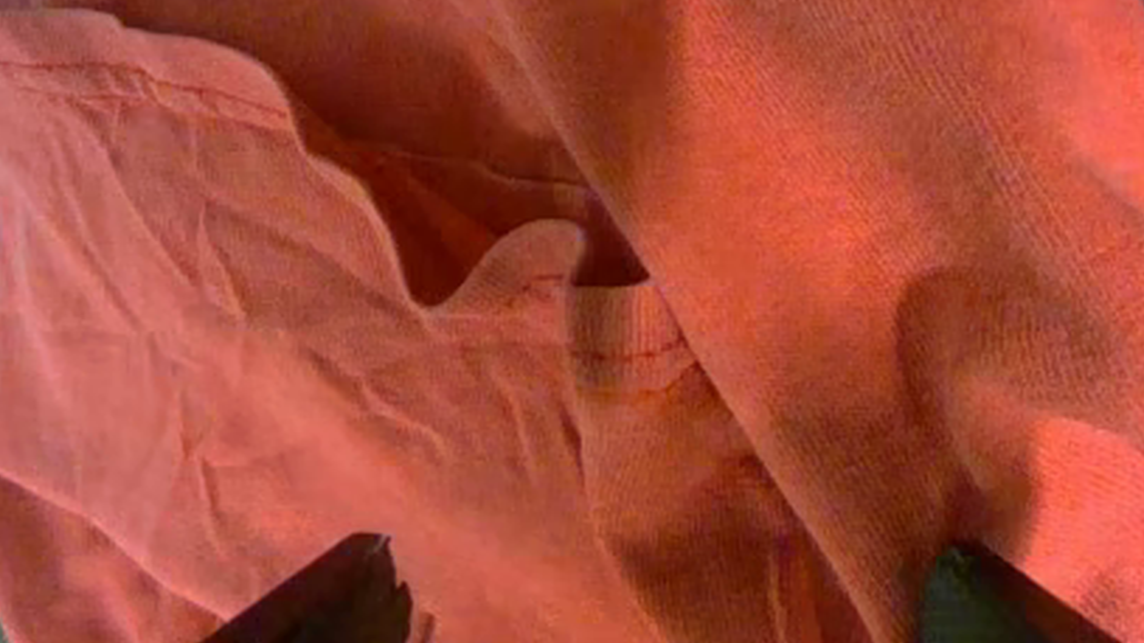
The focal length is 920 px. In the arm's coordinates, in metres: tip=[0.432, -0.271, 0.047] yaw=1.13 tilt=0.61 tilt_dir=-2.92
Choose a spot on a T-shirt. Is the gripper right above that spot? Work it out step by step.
T-shirt: pixel (737, 169)
Spot straight below the gripper: (737, 524)
Offset right in the image ≈ 0.007 m
Offset up in the image ≈ 0.043 m
Image right, in the arm's axes = (cos(yaw), sin(yaw)) = (cos(1.13), sin(1.13)) = (0.427, 0.904)
Image up, in the arm's axes = (-sin(yaw), cos(yaw)) = (-0.904, 0.427)
Move = offset right × image right + offset up × image up = 0.007 × (0.427, 0.904) + 0.043 × (-0.904, 0.427) = (-0.036, 0.025) m
Target = tip + move = (0.432, -0.271) + (-0.036, 0.025) = (0.396, -0.246) m
Distance to move = √((-0.036)² + 0.025²) = 0.044 m
Lined up (within 0.02 m)? 0.044 ≥ 0.02, so no
